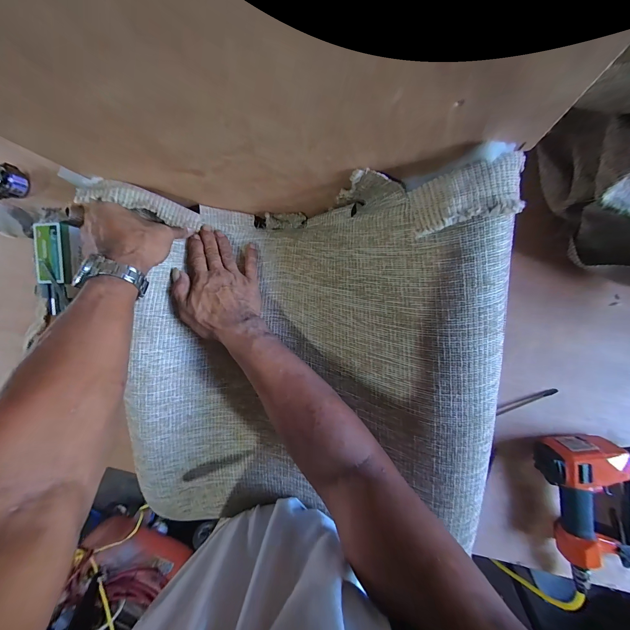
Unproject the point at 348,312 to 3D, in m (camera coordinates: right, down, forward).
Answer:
(0.044, -0.003, 0.342)

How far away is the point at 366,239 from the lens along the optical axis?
333 mm

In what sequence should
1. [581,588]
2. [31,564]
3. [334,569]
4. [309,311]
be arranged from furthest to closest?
[581,588] → [309,311] → [334,569] → [31,564]

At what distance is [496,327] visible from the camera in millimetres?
263

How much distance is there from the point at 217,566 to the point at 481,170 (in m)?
0.460

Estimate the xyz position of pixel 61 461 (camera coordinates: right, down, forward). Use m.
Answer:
(-0.186, 0.107, 0.195)

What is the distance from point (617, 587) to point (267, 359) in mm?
712

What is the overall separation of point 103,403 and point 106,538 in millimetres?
1518

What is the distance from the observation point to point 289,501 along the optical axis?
0.376 meters

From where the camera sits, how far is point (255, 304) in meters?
0.374

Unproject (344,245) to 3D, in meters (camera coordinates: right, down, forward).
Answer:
(0.039, -0.092, 0.353)

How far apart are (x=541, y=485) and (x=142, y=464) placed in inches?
24.75

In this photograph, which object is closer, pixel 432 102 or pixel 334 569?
pixel 432 102

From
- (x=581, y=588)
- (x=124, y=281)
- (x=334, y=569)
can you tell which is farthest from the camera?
(x=581, y=588)

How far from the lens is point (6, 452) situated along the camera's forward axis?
0.577ft

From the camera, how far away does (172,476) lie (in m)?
0.398

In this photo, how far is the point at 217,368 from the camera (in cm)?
39.1

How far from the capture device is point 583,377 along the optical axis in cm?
43.9

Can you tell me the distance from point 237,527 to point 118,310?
31.2cm

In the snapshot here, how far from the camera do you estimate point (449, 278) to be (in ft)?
0.874

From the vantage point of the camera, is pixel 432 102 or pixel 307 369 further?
pixel 307 369

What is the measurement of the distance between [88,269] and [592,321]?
0.698 m
